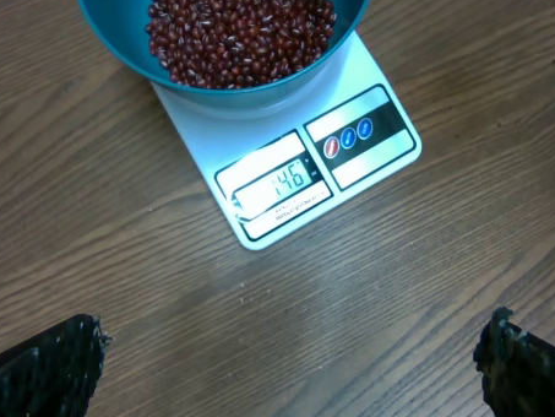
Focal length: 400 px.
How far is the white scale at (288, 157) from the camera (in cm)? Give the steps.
Real span ≈ 15.2 cm
Edge pixels: (201, 171), (380, 70)
Span in pixels = √((380 − 201)² + (171 − 70)²) = 206 px
Distance = focal length × real span ÷ span in pixels = 400 × 15.2 ÷ 206 = 29.5 cm
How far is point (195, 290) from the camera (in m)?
0.288
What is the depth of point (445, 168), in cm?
31.1
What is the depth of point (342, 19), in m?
0.259
